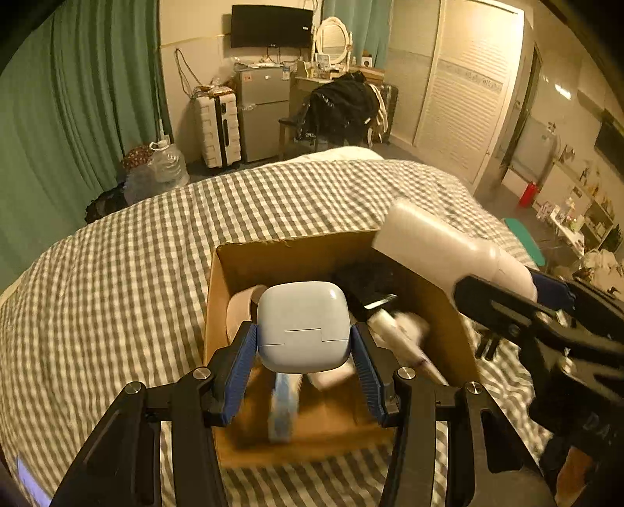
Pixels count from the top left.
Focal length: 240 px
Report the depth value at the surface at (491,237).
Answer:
Maybe 41.8 cm.
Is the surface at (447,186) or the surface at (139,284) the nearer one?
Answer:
The surface at (139,284), I think.
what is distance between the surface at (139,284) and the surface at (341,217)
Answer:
Somewhere around 33.6 cm.
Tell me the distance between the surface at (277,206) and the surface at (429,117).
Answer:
About 240.4 cm.
